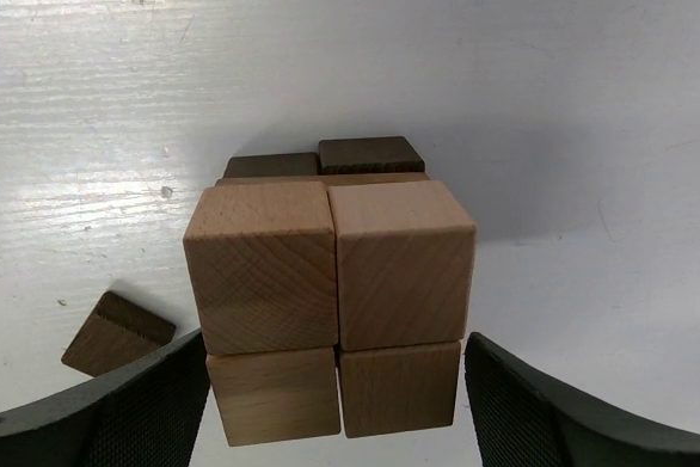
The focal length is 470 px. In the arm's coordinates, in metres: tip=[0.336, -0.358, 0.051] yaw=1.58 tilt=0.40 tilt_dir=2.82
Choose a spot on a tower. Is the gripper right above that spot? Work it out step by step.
Tower: at (331, 289)
Going straight down, the gripper lands at: (336, 335)
Error right in the image: about -0.004 m
Error up in the image: about 0.038 m
Image right, in the arm's axes = (cos(yaw), sin(yaw)) = (cos(1.58), sin(1.58)) = (-0.009, 1.000)
Image up, in the arm's axes = (-sin(yaw), cos(yaw)) = (-1.000, -0.009)
Move = error right * image right + error up * image up = -0.004 * (-0.009, 1.000) + 0.038 * (-1.000, -0.009) = (-0.038, -0.004) m
Target = tip + move = (0.336, -0.358) + (-0.038, -0.004) = (0.298, -0.362) m
Distance to move = sqrt((-0.038)^2 + (-0.004)^2) = 0.038 m
Lined up (within 0.02 m)? 0.038 >= 0.02, so no
